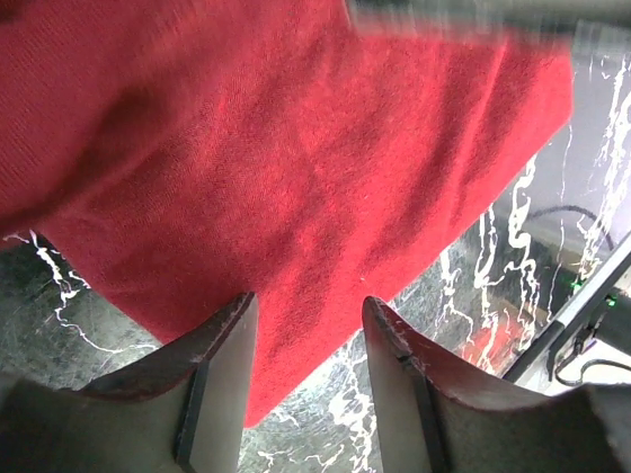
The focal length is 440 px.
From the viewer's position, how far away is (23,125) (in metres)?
0.090

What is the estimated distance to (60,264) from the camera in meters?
0.124

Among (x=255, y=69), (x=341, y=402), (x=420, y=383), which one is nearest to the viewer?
(x=420, y=383)

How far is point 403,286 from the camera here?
19.9cm

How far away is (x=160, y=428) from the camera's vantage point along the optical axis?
62mm

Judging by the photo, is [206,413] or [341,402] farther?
[341,402]

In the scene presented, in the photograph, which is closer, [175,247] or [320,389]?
[175,247]

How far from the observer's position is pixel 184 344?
9.7cm

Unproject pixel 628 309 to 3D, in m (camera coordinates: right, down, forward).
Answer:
(0.359, 0.083, 0.497)

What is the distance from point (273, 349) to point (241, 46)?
0.353ft

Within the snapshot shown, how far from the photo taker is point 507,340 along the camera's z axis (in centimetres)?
39.2

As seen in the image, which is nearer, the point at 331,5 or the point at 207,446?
the point at 207,446

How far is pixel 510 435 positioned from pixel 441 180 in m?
0.147

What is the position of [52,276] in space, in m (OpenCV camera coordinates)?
(-0.075, 0.011, 0.124)

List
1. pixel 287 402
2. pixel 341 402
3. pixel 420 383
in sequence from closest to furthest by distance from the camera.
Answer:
pixel 420 383 → pixel 287 402 → pixel 341 402

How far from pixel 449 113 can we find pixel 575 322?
417 millimetres

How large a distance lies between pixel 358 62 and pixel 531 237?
243 mm

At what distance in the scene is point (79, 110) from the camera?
97 mm

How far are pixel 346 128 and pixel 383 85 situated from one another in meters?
0.020

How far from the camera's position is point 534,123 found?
8.02 inches

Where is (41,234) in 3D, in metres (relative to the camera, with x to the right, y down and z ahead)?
(-0.074, 0.000, 0.118)

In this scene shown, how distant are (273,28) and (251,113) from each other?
0.078 feet

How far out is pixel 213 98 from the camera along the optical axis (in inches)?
4.75
